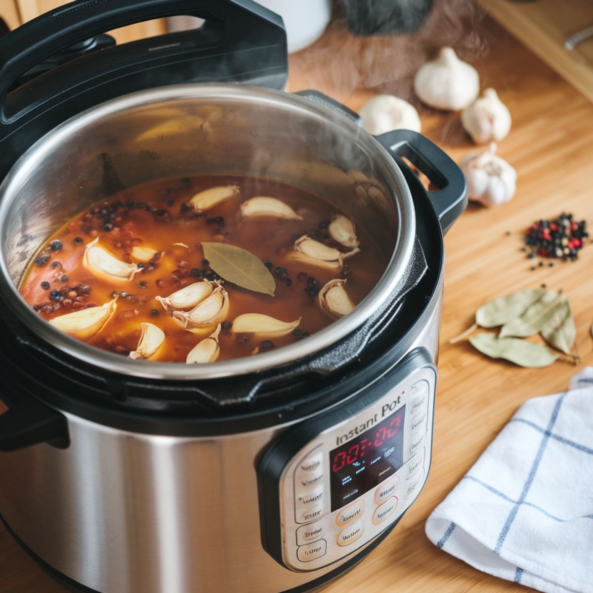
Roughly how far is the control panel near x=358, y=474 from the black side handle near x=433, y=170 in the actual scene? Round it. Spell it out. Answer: Twenty-one centimetres
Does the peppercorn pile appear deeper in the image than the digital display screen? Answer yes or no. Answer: Yes
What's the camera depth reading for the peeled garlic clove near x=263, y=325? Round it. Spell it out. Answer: Seventy-six centimetres
